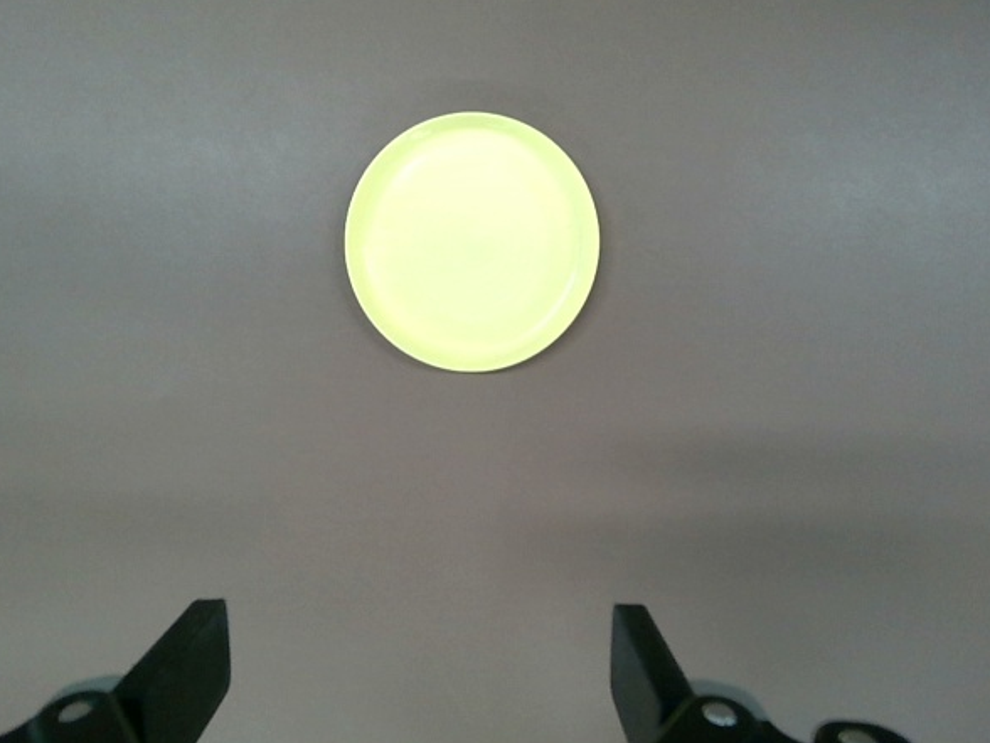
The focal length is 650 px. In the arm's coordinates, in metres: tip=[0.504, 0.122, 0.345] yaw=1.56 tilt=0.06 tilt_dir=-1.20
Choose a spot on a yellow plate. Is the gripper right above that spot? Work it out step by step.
Yellow plate: pixel (472, 219)
Where the gripper would land: (475, 400)
Offset right in the image ~ -0.001 m
Offset up in the image ~ 0.135 m
Image right, in the arm's axes = (cos(yaw), sin(yaw)) = (cos(1.56), sin(1.56)) = (0.011, 1.000)
Image up, in the arm's axes = (-sin(yaw), cos(yaw)) = (-1.000, 0.011)
Move = offset right * image right + offset up * image up = -0.001 * (0.011, 1.000) + 0.135 * (-1.000, 0.011) = (-0.135, 0.000) m
New position = tip + move = (0.504, 0.122) + (-0.135, 0.000) = (0.369, 0.122) m
Distance to move = sqrt((-0.135)**2 + 0.000**2) = 0.135 m
Lined up (within 0.02 m)? 0.135 >= 0.02, so no
